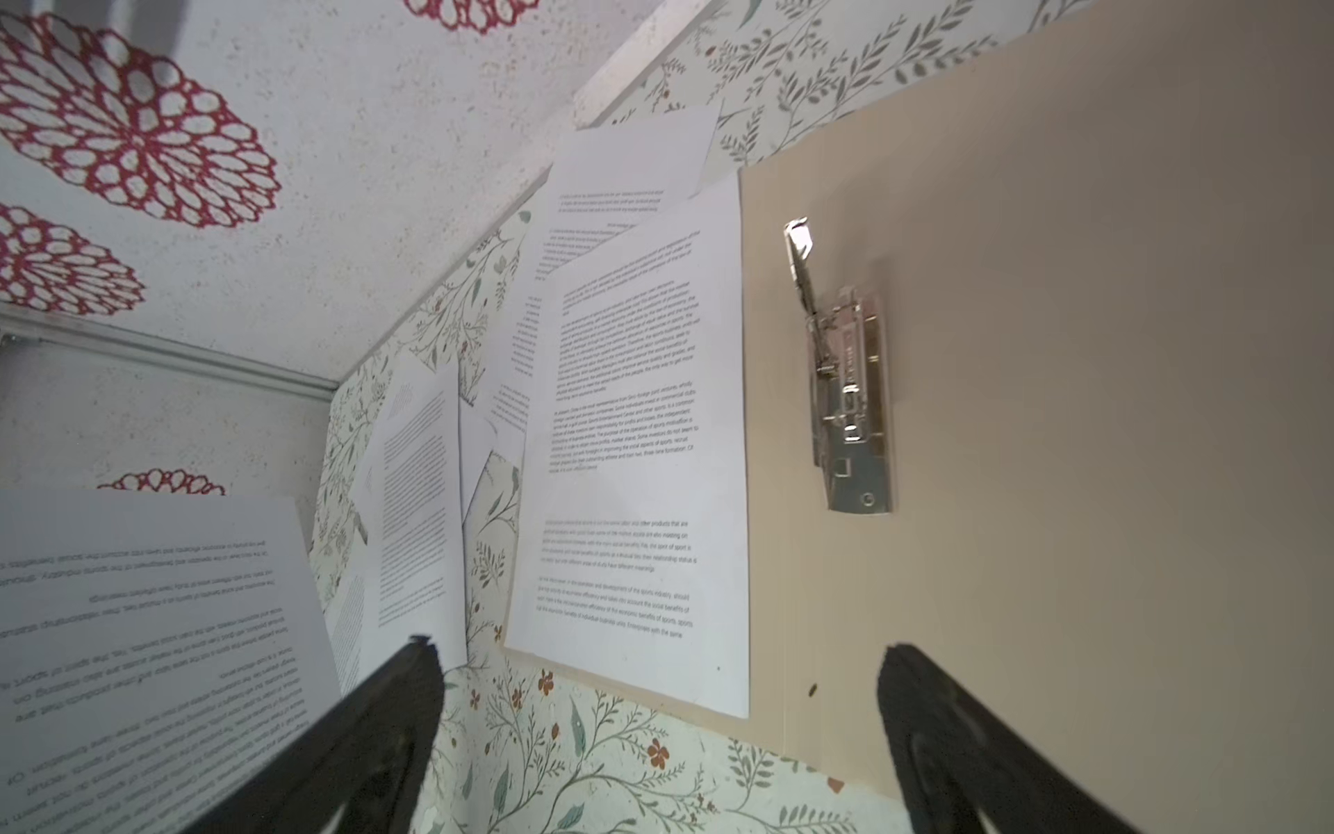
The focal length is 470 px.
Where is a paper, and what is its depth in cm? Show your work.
Location: (632, 589)
Endpoints: (627, 232), (627, 683)
Apparent size = 683 − 232 = 451 px
Physical size ≈ 29.7 cm
Distance = focal length × physical size ÷ apparent size = 470 × 29.7 ÷ 451 = 31.0 cm
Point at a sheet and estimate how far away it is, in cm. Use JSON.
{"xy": [627, 169], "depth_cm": 39.2}
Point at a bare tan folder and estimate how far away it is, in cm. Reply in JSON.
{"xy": [1077, 206], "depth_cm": 18.7}
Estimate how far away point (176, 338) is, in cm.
69.4
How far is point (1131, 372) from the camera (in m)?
0.167
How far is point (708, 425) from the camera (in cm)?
28.2
